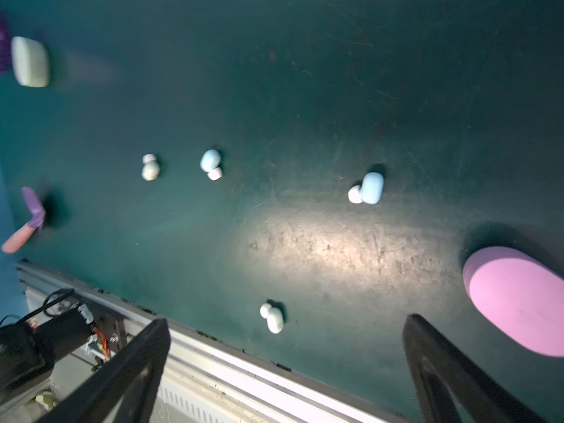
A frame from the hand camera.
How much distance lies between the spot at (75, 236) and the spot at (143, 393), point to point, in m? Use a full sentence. The spot at (75, 236) and the spot at (143, 393) are 0.438 metres apart.
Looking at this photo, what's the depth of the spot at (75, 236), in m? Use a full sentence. Measured from the camera, the spot at (75, 236) is 0.400 metres away.
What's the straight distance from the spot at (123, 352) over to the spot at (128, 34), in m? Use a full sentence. The direct distance between the spot at (123, 352) and the spot at (128, 34) works out to 0.311 metres.
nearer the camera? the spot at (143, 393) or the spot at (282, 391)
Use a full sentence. Of the spot at (143, 393) and the spot at (282, 391), the lower depth value goes to the spot at (143, 393).
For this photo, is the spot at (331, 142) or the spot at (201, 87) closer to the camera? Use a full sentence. Of the spot at (331, 142) and the spot at (201, 87), nearest the camera position is the spot at (331, 142).
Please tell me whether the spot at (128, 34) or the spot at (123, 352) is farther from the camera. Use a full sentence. Comparing the spot at (128, 34) with the spot at (123, 352), the object at greater depth is the spot at (128, 34).
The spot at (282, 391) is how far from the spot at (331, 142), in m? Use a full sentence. The distance separating the spot at (331, 142) and the spot at (282, 391) is roughly 0.249 metres.
